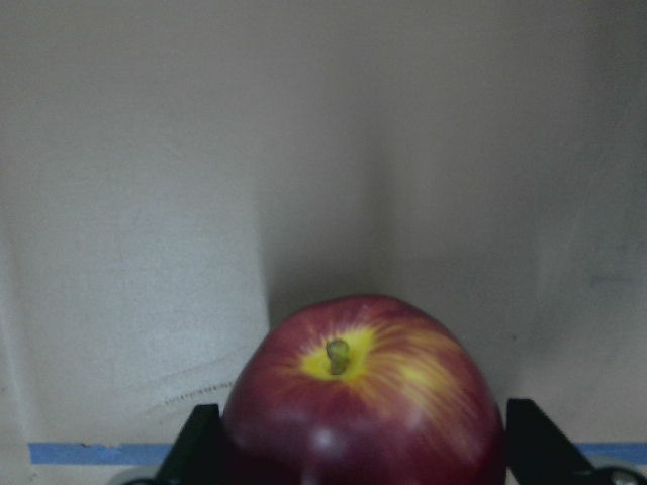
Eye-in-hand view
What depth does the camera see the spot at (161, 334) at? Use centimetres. 17.5 cm
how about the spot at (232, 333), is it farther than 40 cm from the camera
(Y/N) N
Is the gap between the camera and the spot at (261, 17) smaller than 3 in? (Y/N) N
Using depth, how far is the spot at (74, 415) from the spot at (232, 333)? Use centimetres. 7.5 cm
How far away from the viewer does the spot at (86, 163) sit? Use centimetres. 16.1 cm
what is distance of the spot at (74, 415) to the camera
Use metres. 0.185 m
